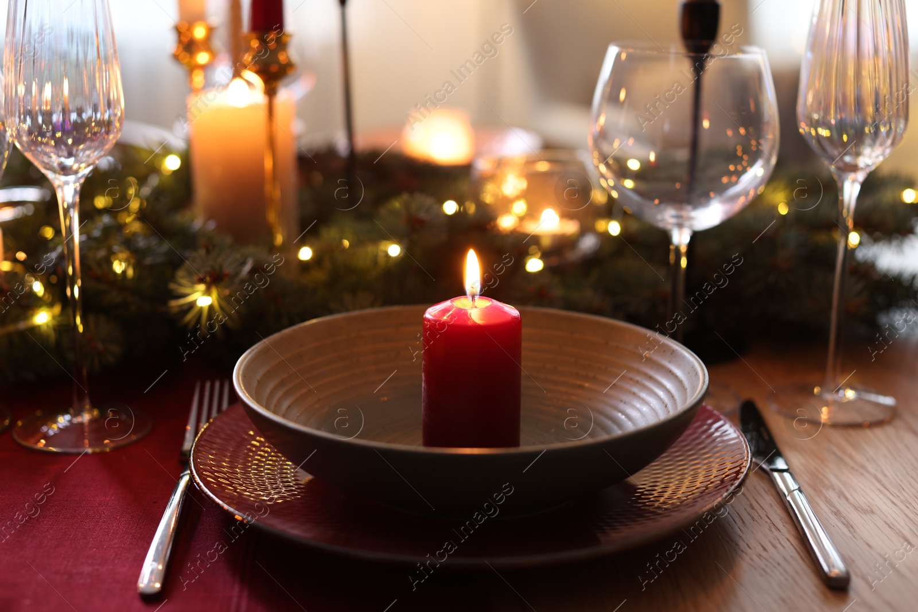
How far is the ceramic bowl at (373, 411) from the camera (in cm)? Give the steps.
Opposite edges: (235, 390), (707, 390)
Real size ≈ 29.1 cm
Apparent size = 707 - 235 = 472 px
Focal length ≈ 810 px
Depth = focal length × real size / apparent size = 810 × 29.1 / 472 = 49.9 cm
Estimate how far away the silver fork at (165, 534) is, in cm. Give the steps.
Opposite edges: (216, 380), (152, 596)
Real size ≈ 12.4 cm
Apparent size = √((216 - 152)² + (596 - 380)²) = 225 px
Depth = focal length × real size / apparent size = 810 × 12.4 / 225 = 44.6 cm
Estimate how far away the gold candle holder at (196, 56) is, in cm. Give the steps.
Opposite edges: (193, 22), (195, 91)
Real size ≈ 7.5 cm
Apparent size = √((195 - 193)² + (91 - 22)²) = 69 px
Depth = focal length × real size / apparent size = 810 × 7.5 / 69 = 88.0 cm
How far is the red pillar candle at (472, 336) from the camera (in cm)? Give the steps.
Opposite edges: (472, 249), (472, 447)
Real size ≈ 11.3 cm
Apparent size = 447 - 249 = 198 px
Depth = focal length × real size / apparent size = 810 × 11.3 / 198 = 46.2 cm
